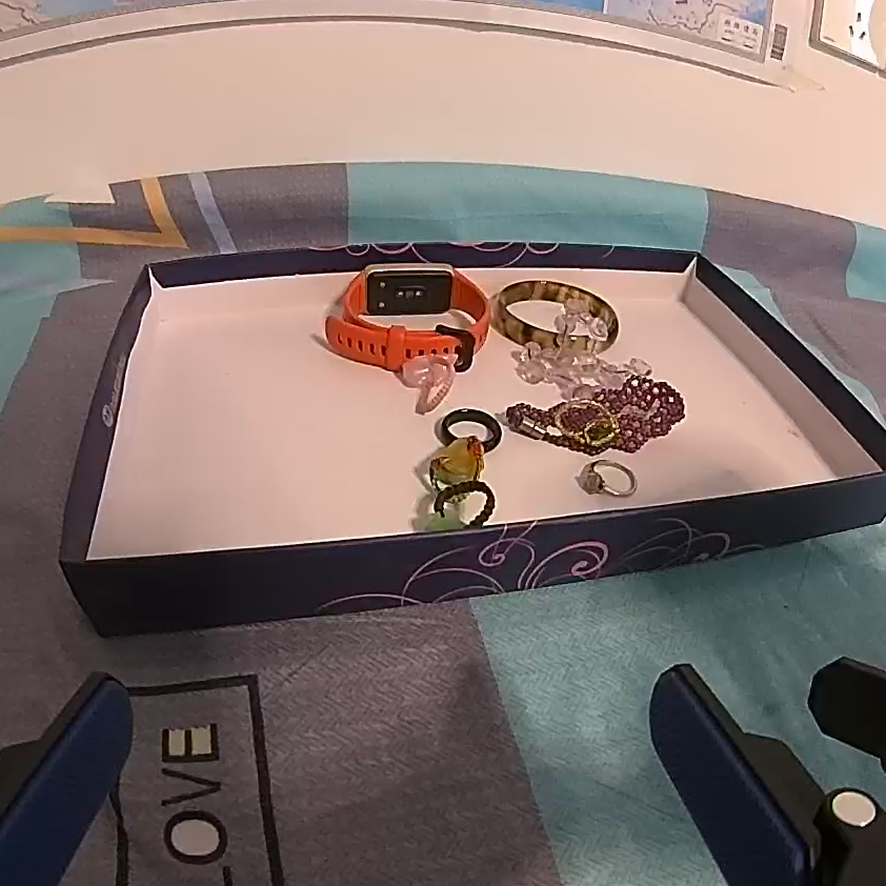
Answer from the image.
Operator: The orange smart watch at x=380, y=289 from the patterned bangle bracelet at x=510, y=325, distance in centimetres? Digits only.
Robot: 6
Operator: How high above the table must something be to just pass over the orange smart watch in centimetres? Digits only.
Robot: 2
